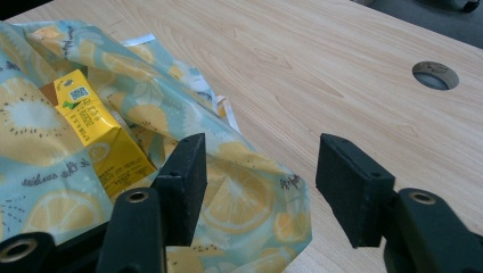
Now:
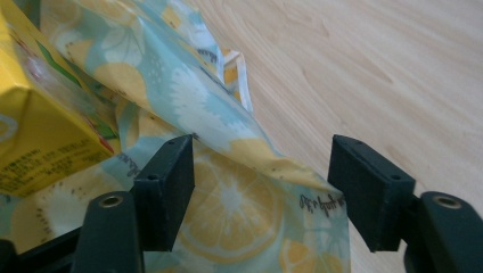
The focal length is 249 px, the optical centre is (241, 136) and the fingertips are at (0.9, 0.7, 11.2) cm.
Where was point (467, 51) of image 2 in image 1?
[394, 67]
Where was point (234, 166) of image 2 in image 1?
[229, 165]
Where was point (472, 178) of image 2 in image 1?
[406, 156]
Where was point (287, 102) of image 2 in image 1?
[267, 121]
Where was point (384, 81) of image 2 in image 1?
[337, 96]
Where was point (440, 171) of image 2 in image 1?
[383, 155]
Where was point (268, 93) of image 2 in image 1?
[252, 117]
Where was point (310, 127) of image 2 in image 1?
[286, 137]
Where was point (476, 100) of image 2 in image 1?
[404, 101]
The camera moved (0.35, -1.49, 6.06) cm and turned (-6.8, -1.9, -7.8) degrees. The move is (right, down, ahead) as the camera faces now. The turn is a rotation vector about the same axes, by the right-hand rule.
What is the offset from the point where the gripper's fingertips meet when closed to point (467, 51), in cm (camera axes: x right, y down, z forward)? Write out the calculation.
Match in image 1: (394, 67)
Lens distortion: small
Corrected for the turn = (394, 67) rotated by (6.8, 1.9, 7.8) degrees = (422, 56)
Disparity in x = 422 - 467 = -45 px
Pixels from centre = 422 - 241 = 181 px
Depth = (focal length × move right - pixels from centre × move ahead) / disparity = (249 × 0.35 - 181 × 6.06) / (-45) = (87.15 - 1096.86) / (-45) = -1009.71 / (-45) = 22.4 cm
Right of the camera ≈ 20.6 cm
Down from the camera ≈ -7.7 cm
From the fingertips = (right, down, depth) - fingertips = (20.6, -7.7, 22.4) - (0.9, 0.7, 11.2) = (19.7, -8.4, 11.2) cm
Would closing now pinch that exact spot? no
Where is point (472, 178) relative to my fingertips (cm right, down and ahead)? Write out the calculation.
Match in image 1: (406, 156)
Lens distortion: small
Corrected for the turn = (406, 156) rotated by (6.8, 1.9, 7.8) degrees = (414, 150)
Disparity in x = 414 - 472 = -58 px
Pixels from centre = 414 - 241 = 173 px
Depth = (focal length × move right - pixels from centre × move ahead) / disparity = (249 × 0.35 - 173 × 6.06) / (-58) = (87.15 - 1048.38) / (-58) = -961.23 / (-58) = 16.6 cm
Right of the camera ≈ 15.6 cm
Down from the camera ≈ 2.8 cm
From the fingertips = (right, down, depth) - fingertips = (15.6, 2.8, 16.6) - (0.9, 0.7, 11.2) = (14.7, 2.1, 5.4) cm
Would closing now pinch that exact spot? no
